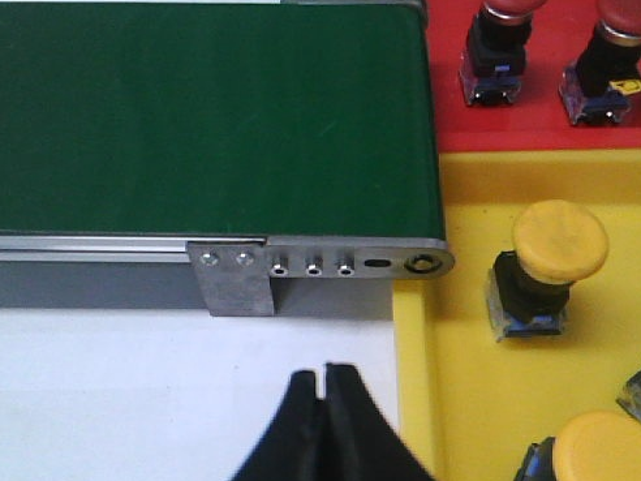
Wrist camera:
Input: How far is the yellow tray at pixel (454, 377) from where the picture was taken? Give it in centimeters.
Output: approx. 30.9cm
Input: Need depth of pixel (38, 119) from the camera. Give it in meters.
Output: approx. 0.306m
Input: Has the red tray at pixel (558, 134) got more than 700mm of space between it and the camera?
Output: no
